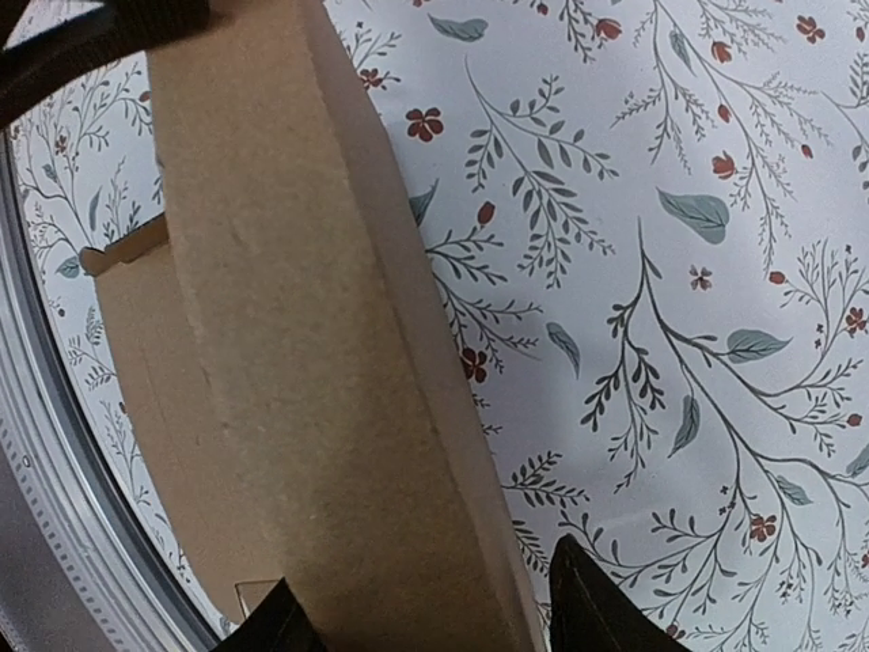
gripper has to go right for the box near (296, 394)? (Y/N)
N
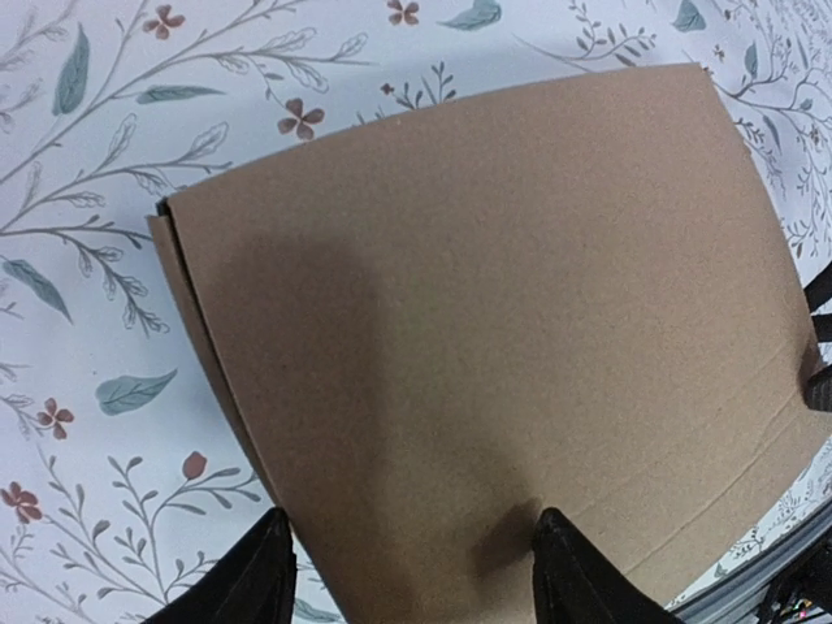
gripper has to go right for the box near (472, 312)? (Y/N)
Y
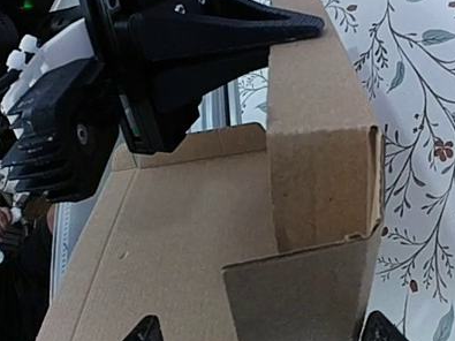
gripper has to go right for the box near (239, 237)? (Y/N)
N
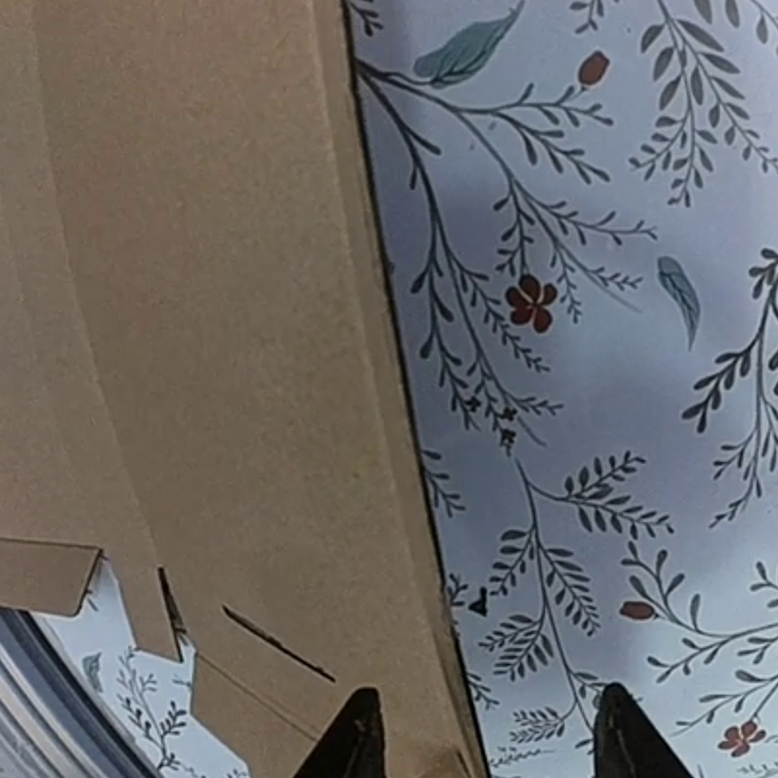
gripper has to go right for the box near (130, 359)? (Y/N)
N
